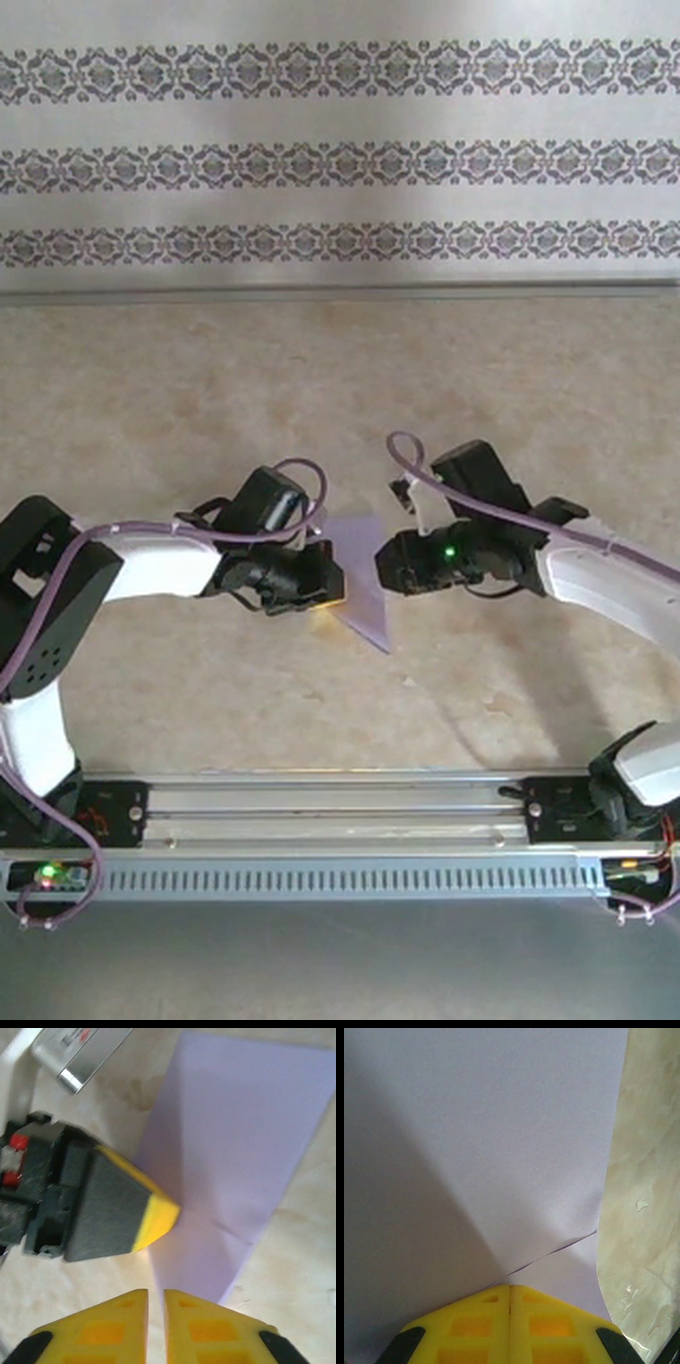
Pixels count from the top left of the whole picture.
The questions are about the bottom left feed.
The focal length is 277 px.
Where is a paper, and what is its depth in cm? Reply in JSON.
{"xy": [238, 1132], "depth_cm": 15.6}
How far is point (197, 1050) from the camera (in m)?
0.169
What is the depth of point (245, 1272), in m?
0.154
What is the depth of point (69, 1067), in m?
0.113
